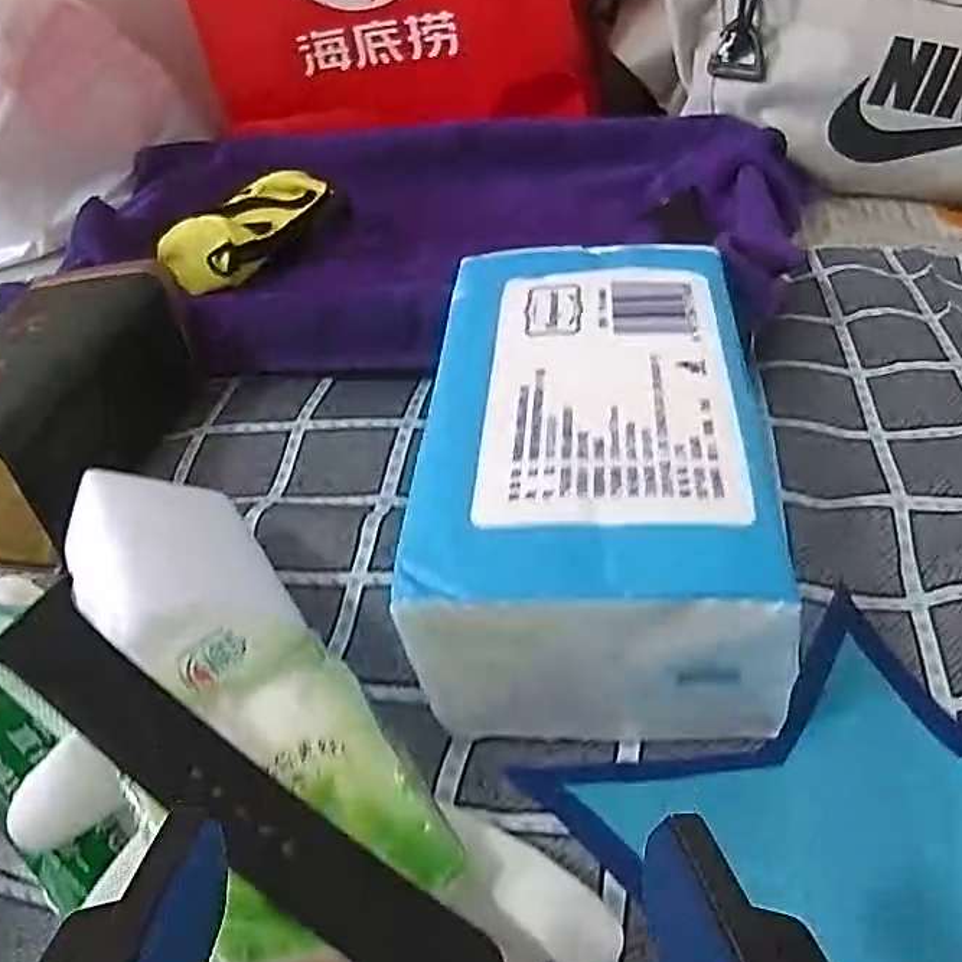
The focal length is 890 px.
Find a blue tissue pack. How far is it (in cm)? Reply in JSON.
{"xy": [589, 567], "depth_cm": 18.7}
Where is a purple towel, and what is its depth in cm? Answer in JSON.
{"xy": [436, 196], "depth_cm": 45.6}
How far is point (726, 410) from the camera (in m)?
0.212
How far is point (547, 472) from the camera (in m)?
0.206
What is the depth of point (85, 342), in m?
0.299
